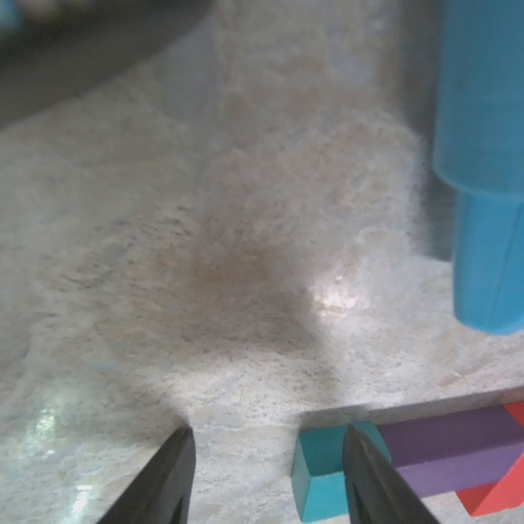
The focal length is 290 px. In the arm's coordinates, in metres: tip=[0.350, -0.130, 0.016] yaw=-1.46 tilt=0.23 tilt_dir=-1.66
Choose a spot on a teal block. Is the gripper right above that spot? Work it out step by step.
Teal block: pixel (318, 488)
Spot straight below the gripper: (269, 427)
Gap right in the image ~ 0.013 m
Gap up in the image ~ -0.016 m
Image right, in the arm's axes = (cos(yaw), sin(yaw)) = (cos(-1.46), sin(-1.46)) = (0.111, -0.994)
Image up, in the arm's axes = (-sin(yaw), cos(yaw)) = (0.994, 0.111)
Move = gap right * image right + gap up * image up = 0.013 * (0.111, -0.994) + (-0.016) * (0.994, 0.111) = (-0.014, -0.015) m
Target = tip + move = (0.350, -0.130) + (-0.014, -0.015) = (0.336, -0.145) m
Distance to move = sqrt((-0.014)**2 + (-0.015)**2) = 0.021 m
Lined up (within 0.02 m)? 0.021 >= 0.02, so no
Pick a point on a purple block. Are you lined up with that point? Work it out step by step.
Purple block: pixel (453, 452)
Spot straight below the gripper: (269, 427)
Gap right in the image ~ 0.064 m
Gap up in the image ~ -0.012 m
Image right, in the arm's axes = (cos(yaw), sin(yaw)) = (cos(-1.46), sin(-1.46)) = (0.111, -0.994)
Image up, in the arm's axes = (-sin(yaw), cos(yaw)) = (0.994, 0.111)
Move = gap right * image right + gap up * image up = 0.064 * (0.111, -0.994) + (-0.012) * (0.994, 0.111) = (-0.005, -0.065) m
Target = tip + move = (0.350, -0.130) + (-0.005, -0.065) = (0.345, -0.195) m
Distance to move = sqrt((-0.005)**2 + (-0.065)**2) = 0.065 m
Lined up (within 0.02 m)? 0.065 >= 0.02, so no
